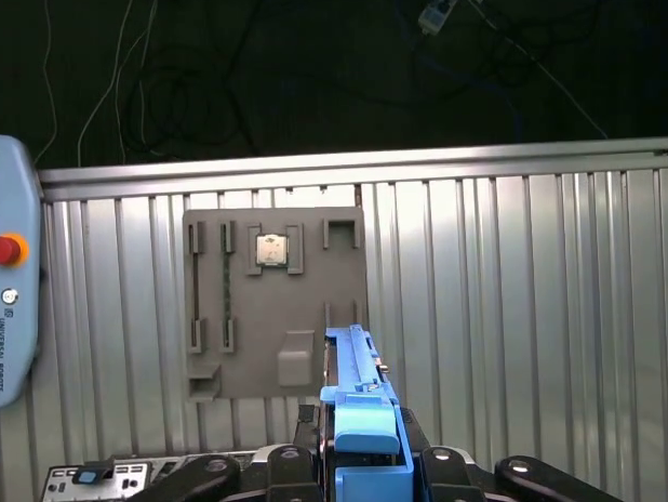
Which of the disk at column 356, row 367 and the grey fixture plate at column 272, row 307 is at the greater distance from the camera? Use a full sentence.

Between the grey fixture plate at column 272, row 307 and the disk at column 356, row 367, the one that lies farther from the camera is the grey fixture plate.

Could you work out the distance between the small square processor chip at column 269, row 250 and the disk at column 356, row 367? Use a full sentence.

The segment joining the small square processor chip at column 269, row 250 and the disk at column 356, row 367 has a length of 314 mm.

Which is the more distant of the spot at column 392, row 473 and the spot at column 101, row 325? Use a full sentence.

Of the two, the spot at column 392, row 473 and the spot at column 101, row 325, the farther is the spot at column 101, row 325.

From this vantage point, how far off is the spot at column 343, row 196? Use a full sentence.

In camera coordinates, the spot at column 343, row 196 has a depth of 498 mm.

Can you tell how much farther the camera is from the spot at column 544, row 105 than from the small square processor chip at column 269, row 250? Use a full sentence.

Taking the small square processor chip at column 269, row 250 as the reference, the spot at column 544, row 105 is farther away by 889 mm.

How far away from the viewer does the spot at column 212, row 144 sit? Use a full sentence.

The z-distance from the camera to the spot at column 212, row 144 is 1316 mm.

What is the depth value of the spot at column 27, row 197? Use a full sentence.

From the lens, the spot at column 27, row 197 is about 453 mm away.

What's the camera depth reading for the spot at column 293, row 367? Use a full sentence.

The spot at column 293, row 367 appears at a camera distance of 351 mm.

